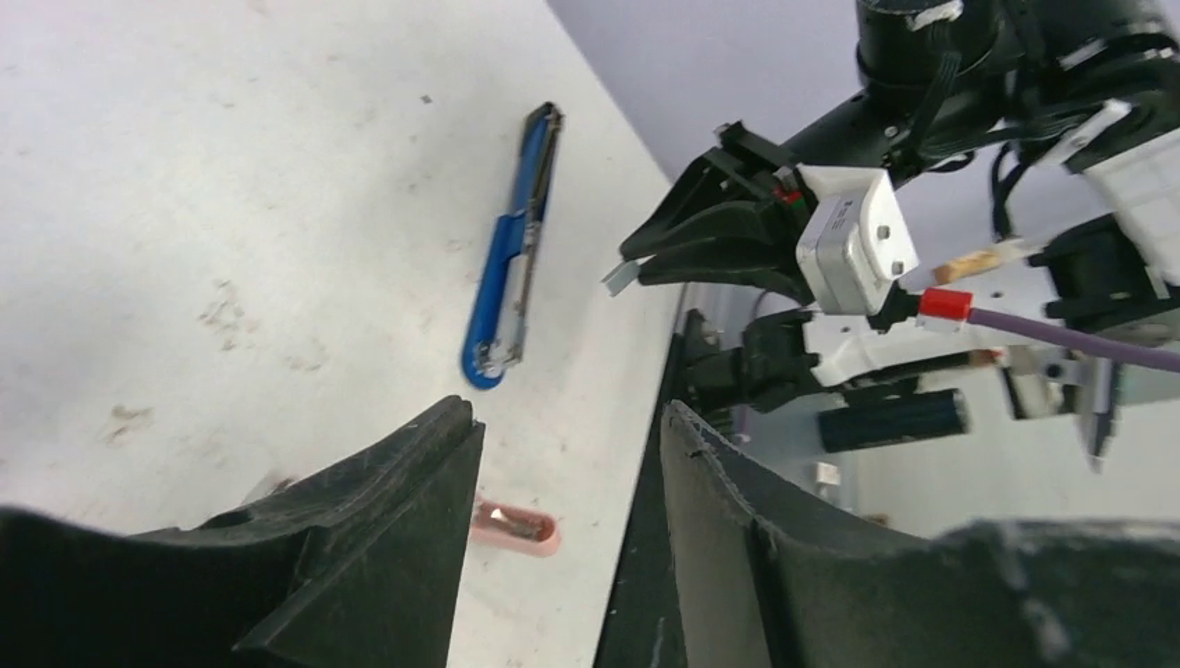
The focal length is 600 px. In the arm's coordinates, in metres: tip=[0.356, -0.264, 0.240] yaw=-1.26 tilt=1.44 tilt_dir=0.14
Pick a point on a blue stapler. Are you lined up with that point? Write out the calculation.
Blue stapler: pixel (493, 344)
Spot straight below the gripper: (197, 515)
Error right in the image ≈ 0.152 m
Error up in the image ≈ 0.143 m
Image right, in the arm's axes = (cos(yaw), sin(yaw)) = (cos(-1.26), sin(-1.26)) = (0.306, -0.952)
Image up, in the arm's axes = (-sin(yaw), cos(yaw)) = (0.952, 0.306)
Move = error right · image right + error up · image up = 0.152 · (0.306, -0.952) + 0.143 · (0.952, 0.306) = (0.183, -0.101) m
Goal = tip + move = (0.356, -0.264) + (0.183, -0.101) = (0.539, -0.365) m
Length of the move = √(0.183² + (-0.101)²) = 0.209 m
Lined up (within 0.02 m)? 0.209 ≥ 0.02, so no
